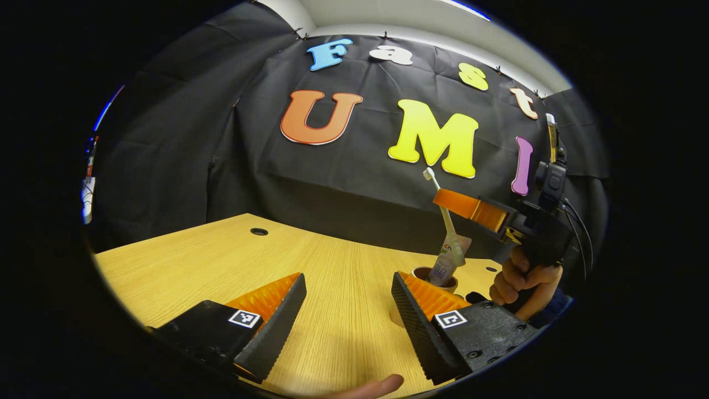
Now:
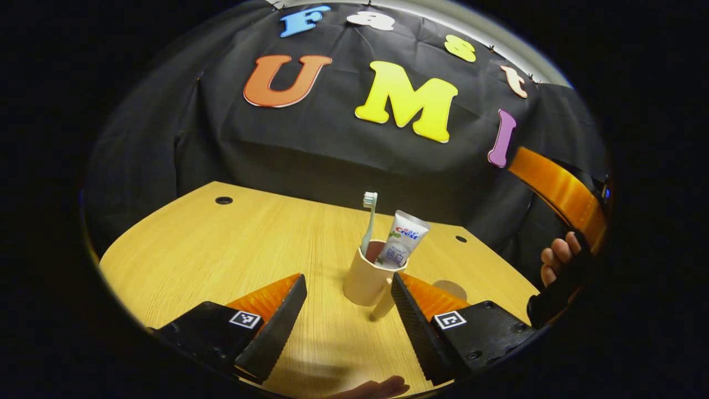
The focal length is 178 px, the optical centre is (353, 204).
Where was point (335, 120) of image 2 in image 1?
[370, 160]
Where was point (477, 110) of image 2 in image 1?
[497, 141]
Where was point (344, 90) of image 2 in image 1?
[376, 130]
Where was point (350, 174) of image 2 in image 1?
[385, 214]
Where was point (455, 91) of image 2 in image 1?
[476, 125]
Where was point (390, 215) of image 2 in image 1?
[423, 254]
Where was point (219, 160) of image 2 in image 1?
[254, 194]
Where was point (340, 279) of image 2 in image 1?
[386, 311]
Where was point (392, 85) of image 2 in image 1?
[420, 124]
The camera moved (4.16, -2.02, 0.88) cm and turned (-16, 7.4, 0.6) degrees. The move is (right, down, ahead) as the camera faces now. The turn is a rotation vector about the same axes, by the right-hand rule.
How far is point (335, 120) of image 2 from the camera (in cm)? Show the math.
Same point in image 1: (370, 160)
Lens distortion: too large to triangulate
Depth by eye ≈ 51.4 cm
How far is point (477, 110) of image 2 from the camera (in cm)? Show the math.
Same point in image 1: (497, 141)
Lens distortion: too large to triangulate
Depth by eye ≈ 51.7 cm
